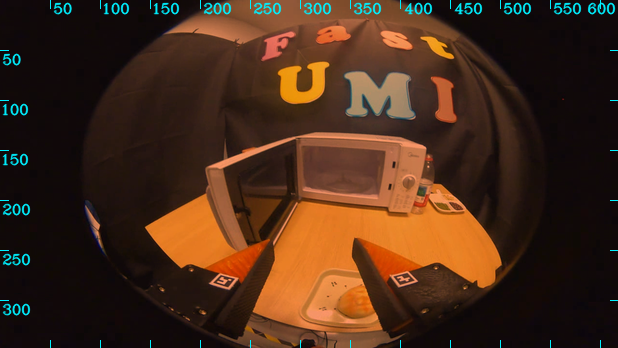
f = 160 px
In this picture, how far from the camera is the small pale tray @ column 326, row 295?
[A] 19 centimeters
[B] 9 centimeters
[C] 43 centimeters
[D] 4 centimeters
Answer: A
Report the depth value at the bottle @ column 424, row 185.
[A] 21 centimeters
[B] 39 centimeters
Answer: B
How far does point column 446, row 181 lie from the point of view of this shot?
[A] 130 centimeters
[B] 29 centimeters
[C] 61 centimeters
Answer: C
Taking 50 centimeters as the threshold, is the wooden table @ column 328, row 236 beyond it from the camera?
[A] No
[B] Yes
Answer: A
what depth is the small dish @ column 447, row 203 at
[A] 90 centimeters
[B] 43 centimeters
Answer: B
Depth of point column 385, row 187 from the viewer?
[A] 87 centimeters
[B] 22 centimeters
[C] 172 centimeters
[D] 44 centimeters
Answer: D
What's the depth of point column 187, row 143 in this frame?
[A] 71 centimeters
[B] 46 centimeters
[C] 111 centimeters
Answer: A
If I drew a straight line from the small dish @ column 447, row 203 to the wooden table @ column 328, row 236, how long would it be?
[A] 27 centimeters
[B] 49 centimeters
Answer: B
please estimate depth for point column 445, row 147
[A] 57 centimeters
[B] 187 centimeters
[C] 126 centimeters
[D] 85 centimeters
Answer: A
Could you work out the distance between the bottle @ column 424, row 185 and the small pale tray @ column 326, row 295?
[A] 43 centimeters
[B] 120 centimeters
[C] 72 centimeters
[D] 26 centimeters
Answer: A
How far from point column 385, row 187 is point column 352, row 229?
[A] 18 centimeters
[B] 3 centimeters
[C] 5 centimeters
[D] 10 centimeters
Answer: A
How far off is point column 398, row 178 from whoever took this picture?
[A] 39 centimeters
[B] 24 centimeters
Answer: A
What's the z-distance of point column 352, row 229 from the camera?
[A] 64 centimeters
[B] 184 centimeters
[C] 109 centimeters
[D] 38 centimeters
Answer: D
